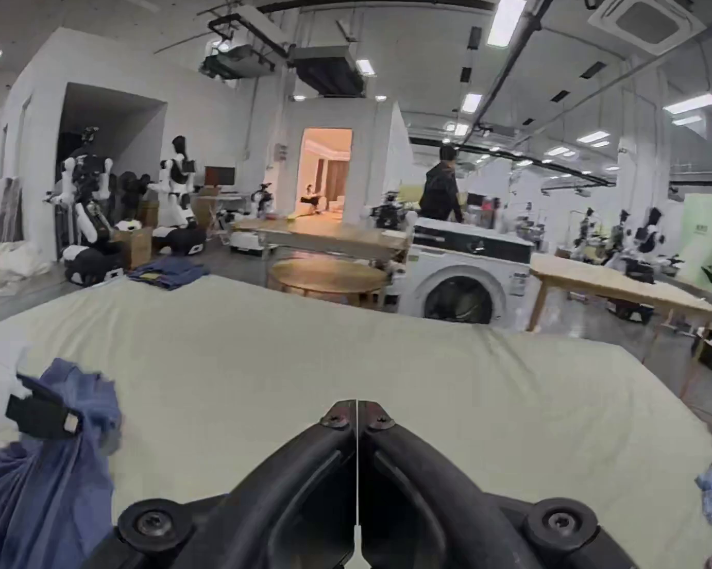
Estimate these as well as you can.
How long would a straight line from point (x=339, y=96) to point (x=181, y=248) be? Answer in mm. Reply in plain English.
The segment joining point (x=339, y=96) and point (x=181, y=248) has a length of 4711 millimeters.
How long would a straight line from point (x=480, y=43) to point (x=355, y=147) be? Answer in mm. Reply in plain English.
The segment joining point (x=480, y=43) and point (x=355, y=147) has a length of 4111 millimeters.
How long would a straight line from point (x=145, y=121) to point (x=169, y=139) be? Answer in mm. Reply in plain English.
The segment joining point (x=145, y=121) and point (x=169, y=139) has a length of 704 millimeters.
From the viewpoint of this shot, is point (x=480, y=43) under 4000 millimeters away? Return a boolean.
false
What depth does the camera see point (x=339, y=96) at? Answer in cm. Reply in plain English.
Measured from the camera, point (x=339, y=96) is 552.7 centimeters away.
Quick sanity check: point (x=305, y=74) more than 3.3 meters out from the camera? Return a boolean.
true
